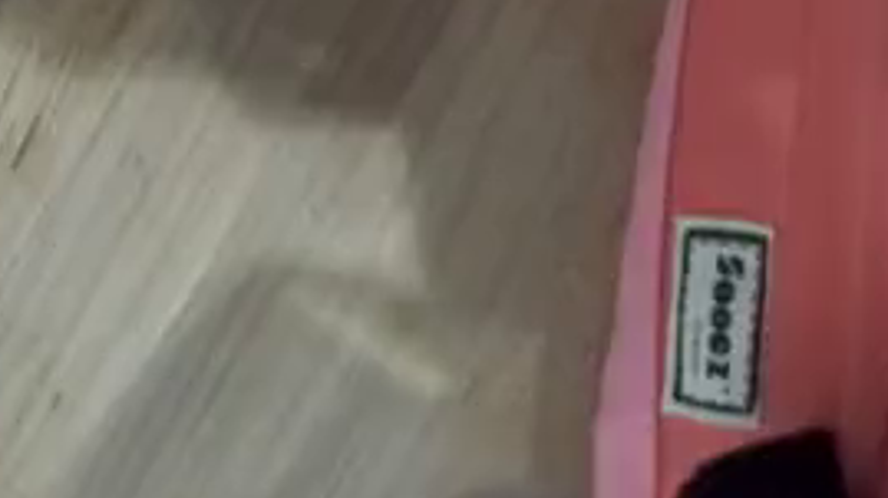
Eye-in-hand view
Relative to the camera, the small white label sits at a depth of 17.8 centimeters.
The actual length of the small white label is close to 3.0 centimeters.
